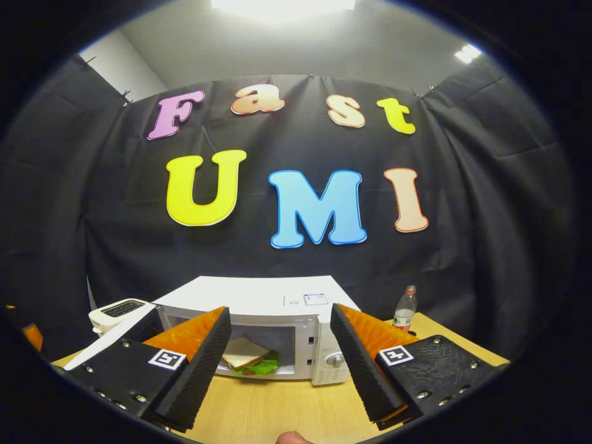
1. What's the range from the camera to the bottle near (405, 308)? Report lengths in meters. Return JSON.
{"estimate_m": 0.443}
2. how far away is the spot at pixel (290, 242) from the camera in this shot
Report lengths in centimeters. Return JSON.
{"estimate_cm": 64.3}
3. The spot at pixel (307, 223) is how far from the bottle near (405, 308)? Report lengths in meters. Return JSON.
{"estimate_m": 0.436}
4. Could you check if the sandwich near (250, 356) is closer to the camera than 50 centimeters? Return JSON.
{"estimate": true}
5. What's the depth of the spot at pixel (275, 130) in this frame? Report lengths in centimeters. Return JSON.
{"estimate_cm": 69.9}
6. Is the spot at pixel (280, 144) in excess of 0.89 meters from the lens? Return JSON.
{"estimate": false}
